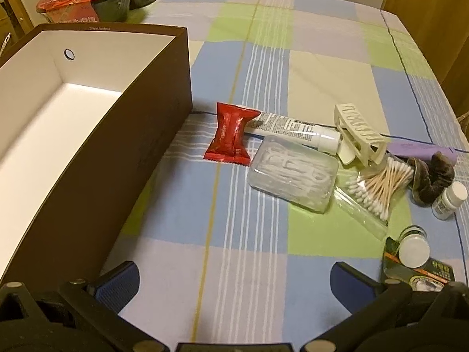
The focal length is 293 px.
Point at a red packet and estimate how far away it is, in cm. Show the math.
Location: (229, 134)
Endpoints: (226, 162), (237, 105)
Apparent span = √((237 - 226)² + (162 - 105)²) = 58 px
Actual span ≈ 6.6 cm
Distance = focal length · actual span / apparent span = 293 · 6.6 / 58 = 33.3 cm
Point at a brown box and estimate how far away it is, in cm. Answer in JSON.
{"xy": [147, 130], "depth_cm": 26.5}
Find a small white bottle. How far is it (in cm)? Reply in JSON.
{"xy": [449, 200], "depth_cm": 26.5}
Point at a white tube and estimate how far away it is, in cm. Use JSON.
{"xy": [292, 126], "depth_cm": 32.3}
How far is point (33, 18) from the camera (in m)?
0.790
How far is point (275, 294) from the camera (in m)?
0.249
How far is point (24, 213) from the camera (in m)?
0.277
